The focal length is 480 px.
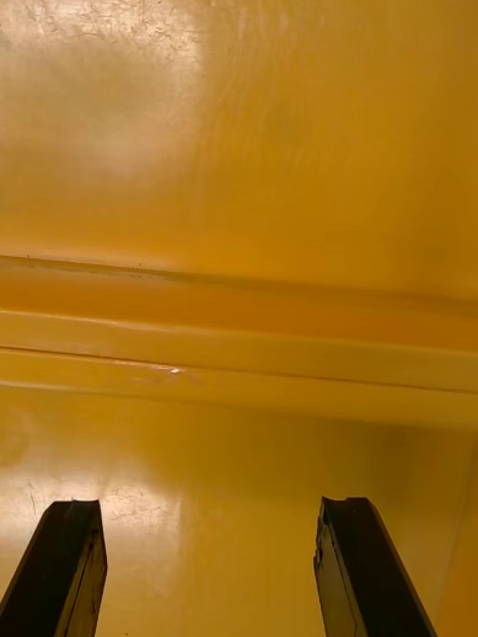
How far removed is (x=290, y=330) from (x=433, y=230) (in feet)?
0.319

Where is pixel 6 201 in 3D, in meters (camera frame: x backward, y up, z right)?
(-0.219, 0.055, -0.110)

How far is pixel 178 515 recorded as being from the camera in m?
0.269

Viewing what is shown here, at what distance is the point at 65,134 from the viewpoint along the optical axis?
211mm

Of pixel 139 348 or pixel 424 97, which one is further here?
pixel 424 97

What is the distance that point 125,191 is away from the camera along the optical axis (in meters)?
0.219

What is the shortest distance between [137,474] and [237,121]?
18.7 centimetres

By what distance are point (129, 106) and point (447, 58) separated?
0.140 meters

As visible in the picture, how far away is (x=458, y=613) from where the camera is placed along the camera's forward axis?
0.269 m

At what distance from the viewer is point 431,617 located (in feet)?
0.953

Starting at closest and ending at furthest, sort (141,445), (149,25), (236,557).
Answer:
(149,25)
(141,445)
(236,557)

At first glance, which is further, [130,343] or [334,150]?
[334,150]

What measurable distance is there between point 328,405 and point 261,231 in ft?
0.287

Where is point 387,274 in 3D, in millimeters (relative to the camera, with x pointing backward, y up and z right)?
(-232, 21, 70)

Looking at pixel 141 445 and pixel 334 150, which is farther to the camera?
pixel 141 445

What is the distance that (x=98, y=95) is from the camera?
0.676 ft

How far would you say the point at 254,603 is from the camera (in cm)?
28.7

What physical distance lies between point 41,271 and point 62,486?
122 mm

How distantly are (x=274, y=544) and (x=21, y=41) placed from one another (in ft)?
0.924

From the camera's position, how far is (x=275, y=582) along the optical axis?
282 millimetres

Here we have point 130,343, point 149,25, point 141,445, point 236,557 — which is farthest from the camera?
point 236,557

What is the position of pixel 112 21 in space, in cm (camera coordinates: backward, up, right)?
(-19.7, 12.8, -5.5)

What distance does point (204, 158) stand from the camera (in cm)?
21.5
